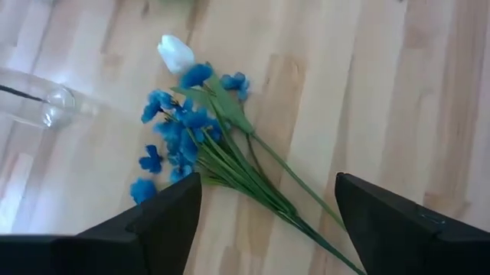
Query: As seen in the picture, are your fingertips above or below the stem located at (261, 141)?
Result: Below
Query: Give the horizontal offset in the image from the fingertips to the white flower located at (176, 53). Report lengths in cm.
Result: Left 9 cm
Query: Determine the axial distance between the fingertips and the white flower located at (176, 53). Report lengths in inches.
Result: ~7 in
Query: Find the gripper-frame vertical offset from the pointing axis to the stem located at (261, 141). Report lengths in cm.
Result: Down 4 cm
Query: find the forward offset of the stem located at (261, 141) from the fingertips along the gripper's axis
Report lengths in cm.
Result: ~15 cm
